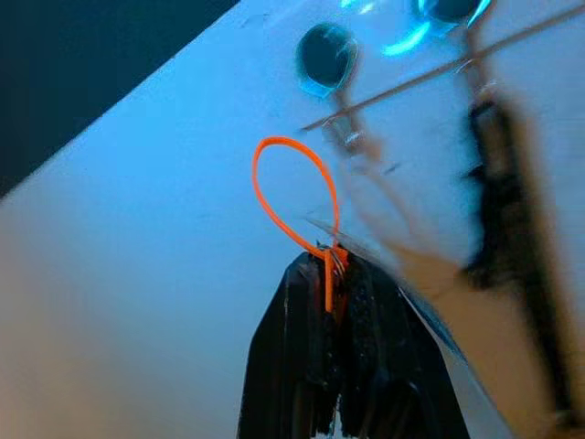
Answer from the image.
Query: Tell me the distance between the camera and the spot at pixel (x=461, y=206). Measure in m.
Result: 0.119 meters
Query: Find the distance between the spot at pixel (x=452, y=220) and the camera. Measure in m.
Result: 0.122 meters
Query: As seen in the photo, which lies farther from the camera: the spot at pixel (x=383, y=415) or the spot at pixel (x=581, y=181)?
Result: The spot at pixel (x=581, y=181)
Query: What's the distance from my viewpoint to the spot at pixel (x=338, y=324) (m)?
Result: 0.084 meters
